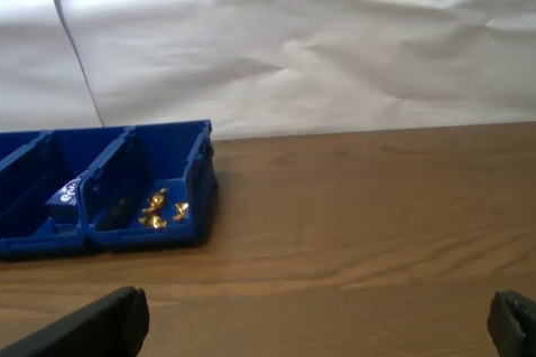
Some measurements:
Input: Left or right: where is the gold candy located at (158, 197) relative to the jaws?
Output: Left
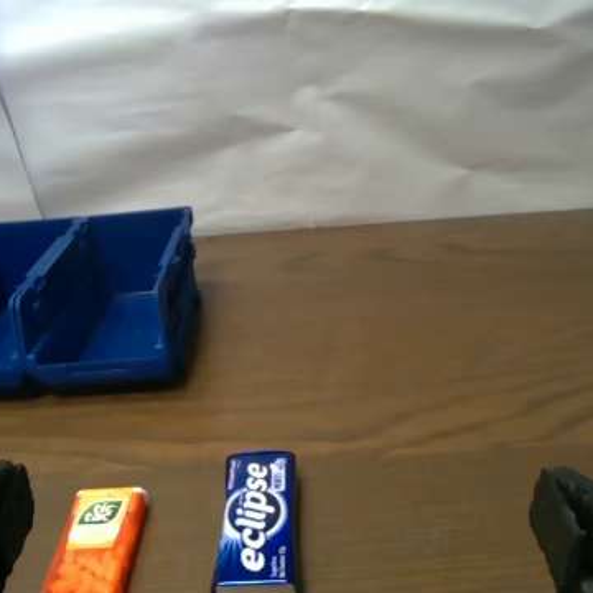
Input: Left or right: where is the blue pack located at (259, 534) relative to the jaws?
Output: Left
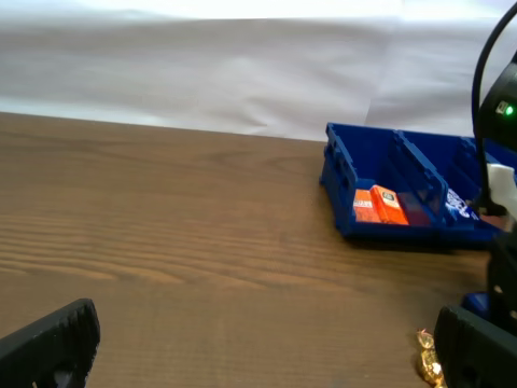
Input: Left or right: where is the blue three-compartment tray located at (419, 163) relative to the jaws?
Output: Right
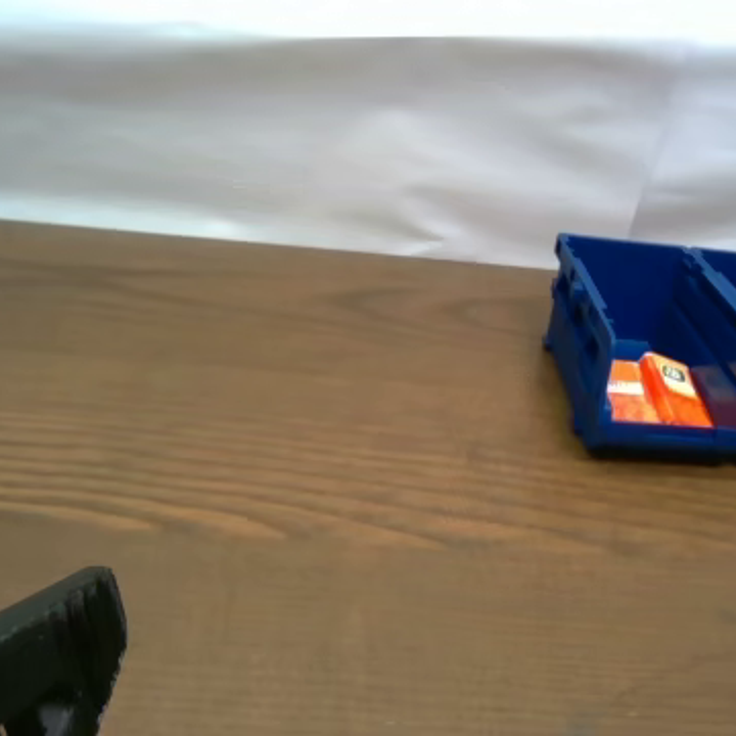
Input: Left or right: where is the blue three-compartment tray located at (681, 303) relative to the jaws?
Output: Right
